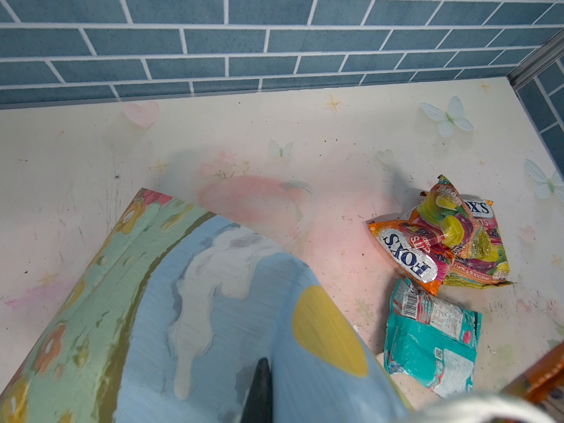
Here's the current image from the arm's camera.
Please compute the straight-line distance between the point at x=56, y=190 and the point at x=55, y=37.
Options: 28.8 centimeters | 11.8 centimeters | 18.4 centimeters
18.4 centimeters
how far is the point at x=8, y=103 from the point at x=538, y=301 in real life
Options: 43.8 centimeters | 92.5 centimeters
92.5 centimeters
Find the distance between the point at x=538, y=301 and the camera.
Options: 91.2 centimeters | 42.2 centimeters | 197.2 centimeters
42.2 centimeters
Find the depth of the point at x=443, y=302.
Options: 34.8 centimeters | 23.6 centimeters | 51.2 centimeters
34.8 centimeters
Estimate how far from the lens the point at x=184, y=55 is.
Options: 37.9 centimeters | 69.7 centimeters
37.9 centimeters
Which of the point at x=55, y=37 and the point at x=8, y=103 is the camera farther from?
Options: the point at x=8, y=103 | the point at x=55, y=37
the point at x=8, y=103
At what distance from the camera does the point at x=43, y=59 appear?
Options: 8.5 centimeters | 4.3 centimeters | 16.7 centimeters | 32.9 centimeters
32.9 centimeters
